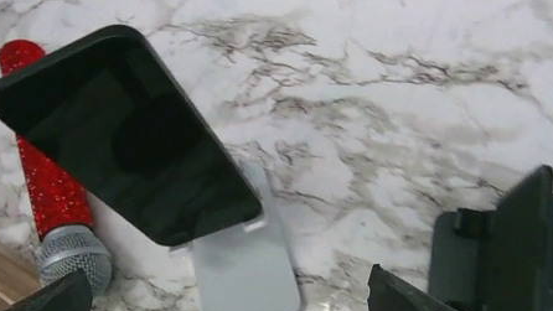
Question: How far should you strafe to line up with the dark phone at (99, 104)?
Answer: Left by 5.5 centimeters.

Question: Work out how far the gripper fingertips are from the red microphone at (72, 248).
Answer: 21.2 centimeters.

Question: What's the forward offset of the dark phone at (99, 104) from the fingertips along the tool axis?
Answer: 8.6 centimeters.

